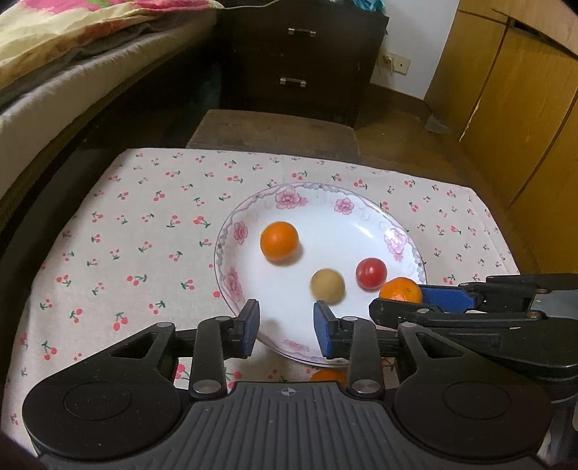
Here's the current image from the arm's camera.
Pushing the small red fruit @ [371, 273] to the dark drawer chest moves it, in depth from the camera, farther
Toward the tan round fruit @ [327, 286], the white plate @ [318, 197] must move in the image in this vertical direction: down.
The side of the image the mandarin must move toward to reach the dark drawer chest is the left.
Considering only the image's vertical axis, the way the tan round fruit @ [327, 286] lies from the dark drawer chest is down.
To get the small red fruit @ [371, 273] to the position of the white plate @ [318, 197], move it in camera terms 0.040 m to the left, 0.074 m up and 0.056 m forward.
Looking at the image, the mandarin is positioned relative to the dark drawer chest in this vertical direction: down.
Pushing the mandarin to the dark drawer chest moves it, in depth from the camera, farther
